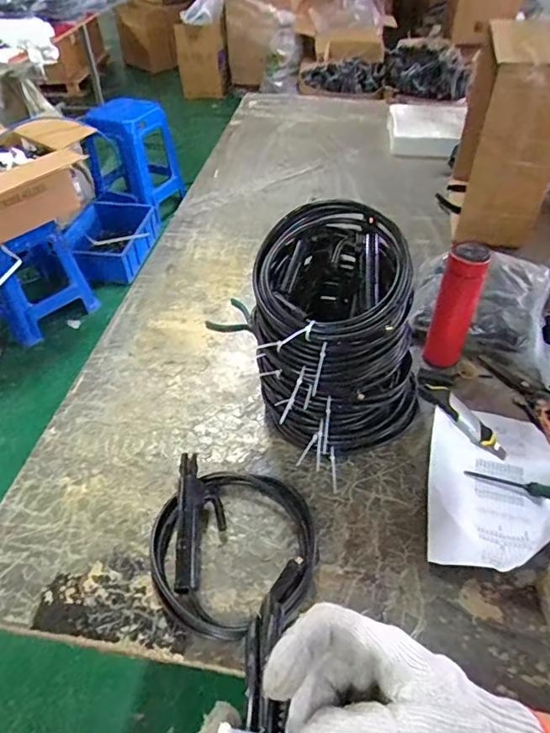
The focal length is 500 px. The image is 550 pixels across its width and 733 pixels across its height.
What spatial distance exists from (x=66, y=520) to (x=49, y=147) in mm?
1696

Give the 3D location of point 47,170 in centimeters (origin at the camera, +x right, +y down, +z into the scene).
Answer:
(-85.3, -73.6, 189.1)

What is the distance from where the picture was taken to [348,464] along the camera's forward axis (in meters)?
0.786

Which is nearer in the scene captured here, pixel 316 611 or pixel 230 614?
pixel 316 611

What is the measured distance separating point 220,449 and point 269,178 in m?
0.963

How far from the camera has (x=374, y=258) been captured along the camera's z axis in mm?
717

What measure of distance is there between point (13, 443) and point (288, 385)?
142.9 centimetres

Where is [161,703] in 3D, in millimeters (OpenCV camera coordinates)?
(-279, 826, 1234)

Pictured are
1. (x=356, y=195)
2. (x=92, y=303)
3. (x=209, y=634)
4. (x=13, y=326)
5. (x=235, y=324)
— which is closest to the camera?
(x=209, y=634)

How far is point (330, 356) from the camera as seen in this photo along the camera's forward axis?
2.239 feet

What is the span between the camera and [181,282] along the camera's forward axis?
1121 mm

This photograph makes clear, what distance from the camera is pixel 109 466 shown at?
79.3 centimetres

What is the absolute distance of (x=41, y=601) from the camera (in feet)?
2.146

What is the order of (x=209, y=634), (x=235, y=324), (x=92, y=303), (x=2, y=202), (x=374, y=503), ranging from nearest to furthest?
(x=209, y=634) → (x=374, y=503) → (x=235, y=324) → (x=2, y=202) → (x=92, y=303)

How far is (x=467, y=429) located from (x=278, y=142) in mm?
1176

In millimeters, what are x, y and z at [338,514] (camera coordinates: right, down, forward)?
(93, 215, 735)

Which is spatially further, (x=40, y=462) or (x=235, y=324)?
(x=235, y=324)

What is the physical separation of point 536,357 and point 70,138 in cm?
191.5

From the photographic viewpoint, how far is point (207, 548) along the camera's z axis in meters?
0.701

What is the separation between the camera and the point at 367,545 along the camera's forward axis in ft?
2.322

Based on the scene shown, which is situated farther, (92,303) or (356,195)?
(92,303)

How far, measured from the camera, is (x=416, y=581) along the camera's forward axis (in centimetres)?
66.9

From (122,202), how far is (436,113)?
1.610 meters
